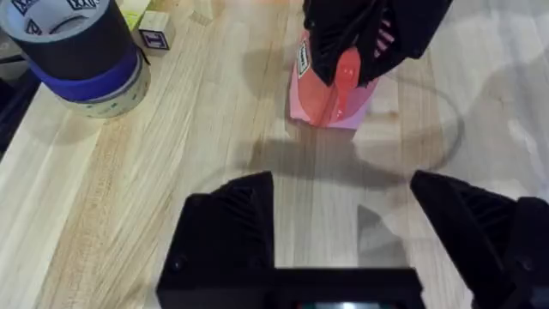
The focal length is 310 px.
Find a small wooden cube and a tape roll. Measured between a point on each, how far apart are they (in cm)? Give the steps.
Small wooden cube: pixel (157, 29), depth ≈ 35.4 cm
Tape roll: pixel (111, 106), depth ≈ 32.4 cm
Gap across the image ≈ 9.8 cm
Depth gap = 35.4 - 32.4 = 3.0 cm
Distance = √(gap across the image² + depth gap²) = √(9.8² + 3.0²) = 10.2 cm
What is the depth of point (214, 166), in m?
0.318
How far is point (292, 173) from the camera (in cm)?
31.7
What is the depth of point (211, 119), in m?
0.341
